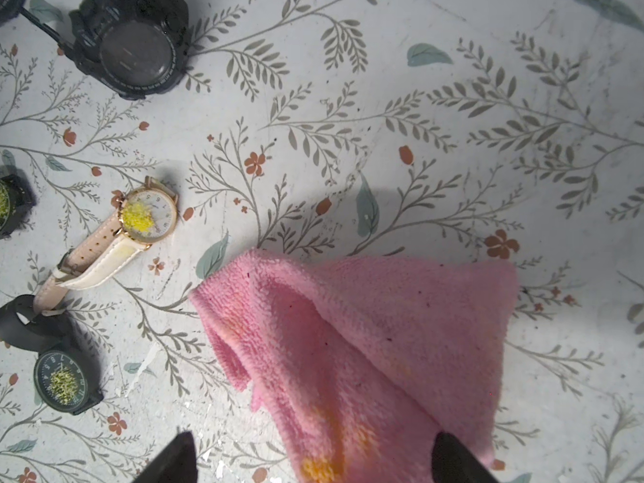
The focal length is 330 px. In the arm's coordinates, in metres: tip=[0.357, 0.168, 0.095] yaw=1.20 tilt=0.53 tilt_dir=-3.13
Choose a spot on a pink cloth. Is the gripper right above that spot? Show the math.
Pink cloth: at (296, 324)
Going straight down, the gripper lands at: (333, 421)
Offset right in the picture ≈ -0.017 m
Offset up in the picture ≈ 0.030 m
Picture right, in the arm's axes = (cos(yaw), sin(yaw)) = (cos(1.20), sin(1.20)) = (0.362, 0.932)
Picture up, in the arm's axes = (-sin(yaw), cos(yaw)) = (-0.932, 0.362)
Move = offset right × picture right + offset up × picture up = -0.017 × (0.362, 0.932) + 0.030 × (-0.932, 0.362) = (-0.034, -0.005) m
Target = tip + move = (0.357, 0.168) + (-0.034, -0.005) = (0.323, 0.163) m
Length of the move = √((-0.034)² + (-0.005)²) = 0.034 m
Lined up (within 0.02 m)? 0.034 ≥ 0.02, so no
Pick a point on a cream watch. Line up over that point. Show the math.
Cream watch: at (145, 219)
Going straight down, the gripper lands at: (333, 421)
Offset right in the picture ≈ -0.118 m
Offset up in the picture ≈ 0.077 m
Picture right, in the arm's axes = (cos(yaw), sin(yaw)) = (cos(1.20), sin(1.20)) = (0.362, 0.932)
Picture up, in the arm's axes = (-sin(yaw), cos(yaw)) = (-0.932, 0.362)
Move = offset right × picture right + offset up × picture up = -0.118 × (0.362, 0.932) + 0.077 × (-0.932, 0.362) = (-0.114, -0.082) m
Target = tip + move = (0.357, 0.168) + (-0.114, -0.082) = (0.243, 0.086) m
Length of the move = √((-0.114)² + (-0.082)²) = 0.140 m
Lined up before the move (within 0.02 m)? 0.140 ≥ 0.02, so no
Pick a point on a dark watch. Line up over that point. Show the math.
Dark watch: at (64, 369)
Going straight down, the gripper lands at: (333, 421)
Offset right in the picture ≈ -0.183 m
Offset up in the picture ≈ -0.009 m (measured parallel to the ground, though from here the point appears above the landing spot)
Picture right, in the arm's axes = (cos(yaw), sin(yaw)) = (cos(1.20), sin(1.20)) = (0.362, 0.932)
Picture up, in the arm's axes = (-sin(yaw), cos(yaw)) = (-0.932, 0.362)
Move = offset right × picture right + offset up × picture up = -0.183 × (0.362, 0.932) + (-0.009) × (-0.932, 0.362) = (-0.058, -0.174) m
Target = tip + move = (0.357, 0.168) + (-0.058, -0.174) = (0.299, -0.006) m
Length of the move = √((-0.058)² + (-0.174)²) = 0.183 m
Lined up before the move (within 0.02 m)? 0.183 ≥ 0.02, so no
